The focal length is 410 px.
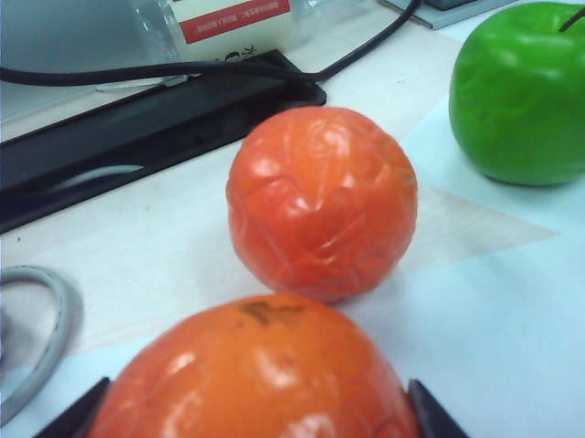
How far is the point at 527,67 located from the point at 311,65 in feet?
0.639

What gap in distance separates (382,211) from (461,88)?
0.087 meters

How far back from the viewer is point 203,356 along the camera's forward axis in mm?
80

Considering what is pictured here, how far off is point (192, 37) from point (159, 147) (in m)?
0.087

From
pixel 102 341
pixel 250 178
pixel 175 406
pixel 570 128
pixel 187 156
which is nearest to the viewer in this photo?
pixel 175 406

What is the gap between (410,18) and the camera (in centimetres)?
34.8

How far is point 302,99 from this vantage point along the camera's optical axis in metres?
0.288

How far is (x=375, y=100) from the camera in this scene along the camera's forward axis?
10.93 inches

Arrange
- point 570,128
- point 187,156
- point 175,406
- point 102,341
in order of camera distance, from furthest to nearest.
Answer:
point 187,156
point 102,341
point 570,128
point 175,406

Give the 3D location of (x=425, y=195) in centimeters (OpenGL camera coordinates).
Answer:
(6.3, 1.2, -21.1)

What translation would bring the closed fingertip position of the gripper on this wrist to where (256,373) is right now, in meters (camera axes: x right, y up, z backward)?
(0.001, 0.010, 0.018)

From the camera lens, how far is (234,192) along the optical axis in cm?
14.4

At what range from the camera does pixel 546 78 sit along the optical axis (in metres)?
0.154

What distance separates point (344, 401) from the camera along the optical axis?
0.076 m

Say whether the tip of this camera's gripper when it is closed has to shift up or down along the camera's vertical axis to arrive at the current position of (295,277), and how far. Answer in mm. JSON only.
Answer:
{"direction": "up", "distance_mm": 18}

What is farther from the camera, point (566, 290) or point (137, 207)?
point (137, 207)

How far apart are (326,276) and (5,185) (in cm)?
22.5

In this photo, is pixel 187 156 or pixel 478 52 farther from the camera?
pixel 187 156

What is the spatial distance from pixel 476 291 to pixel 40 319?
19.7cm

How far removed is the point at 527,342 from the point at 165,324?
0.146 m

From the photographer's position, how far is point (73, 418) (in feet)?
0.260

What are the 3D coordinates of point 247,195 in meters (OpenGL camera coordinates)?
(-0.018, 0.008, -0.138)

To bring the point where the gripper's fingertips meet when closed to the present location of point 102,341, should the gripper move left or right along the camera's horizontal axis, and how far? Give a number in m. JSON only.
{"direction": "left", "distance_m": 0.078}

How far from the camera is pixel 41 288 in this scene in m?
0.210

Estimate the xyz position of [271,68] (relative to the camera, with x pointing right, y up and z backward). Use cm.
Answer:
(-1.9, 9.7, -26.8)

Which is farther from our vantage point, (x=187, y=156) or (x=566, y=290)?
(x=187, y=156)

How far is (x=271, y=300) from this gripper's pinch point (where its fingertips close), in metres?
0.020
